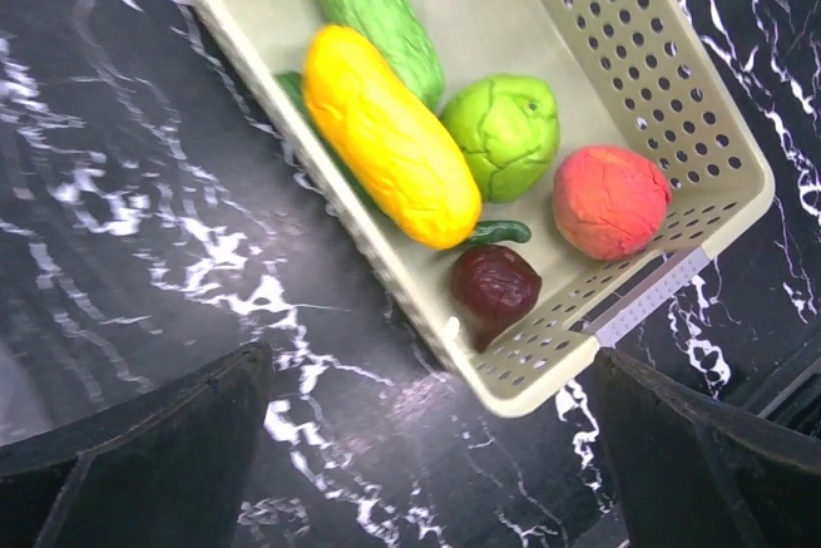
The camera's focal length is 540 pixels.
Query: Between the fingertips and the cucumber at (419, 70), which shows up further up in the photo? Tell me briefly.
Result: The cucumber at (419, 70) is further up in the photo.
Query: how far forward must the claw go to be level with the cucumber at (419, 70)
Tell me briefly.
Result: 0.189 metres ahead.
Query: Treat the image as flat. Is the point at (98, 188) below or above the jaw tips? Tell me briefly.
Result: The point at (98, 188) appears above the jaw tips in the image.
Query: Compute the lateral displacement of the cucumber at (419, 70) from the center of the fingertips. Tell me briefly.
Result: 0.007 metres to the left.
